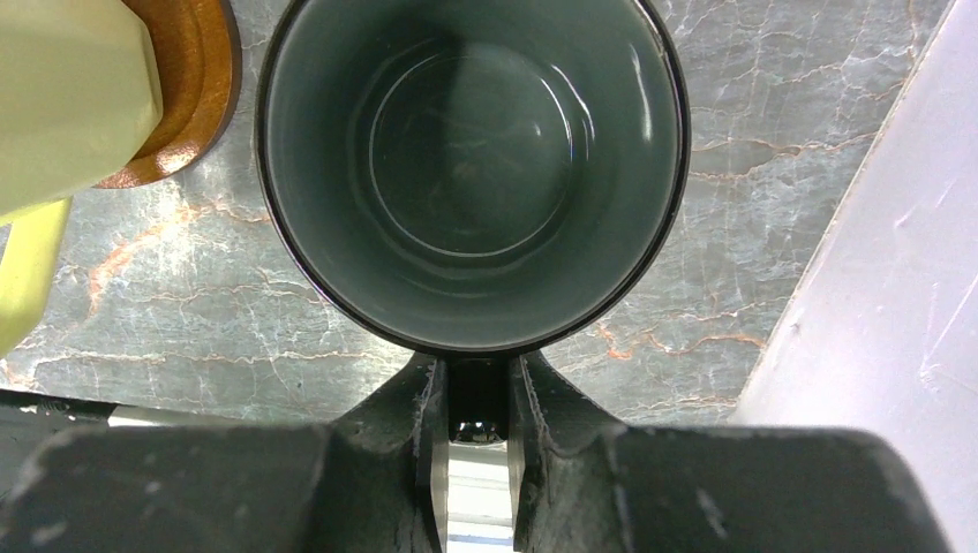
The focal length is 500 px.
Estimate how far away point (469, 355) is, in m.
0.115
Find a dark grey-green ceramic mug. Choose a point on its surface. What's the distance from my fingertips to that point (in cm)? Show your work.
Where the fingertips would meet: at (481, 334), depth ≈ 15.0 cm
Dark grey-green ceramic mug: at (473, 123), depth ≈ 13.4 cm
Ahead = object depth − fingertip depth = 13.4 − 15.0 = -1.6 cm
Right of the fingertips ≈ -0.2 cm
Down from the fingertips ≈ -5.8 cm
Distance = √(ahead² + right² + down²) = √((-1.6)² + (-0.2)² + (-5.8)²) = 6.0 cm
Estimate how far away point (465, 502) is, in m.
0.299
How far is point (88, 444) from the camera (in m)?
0.034
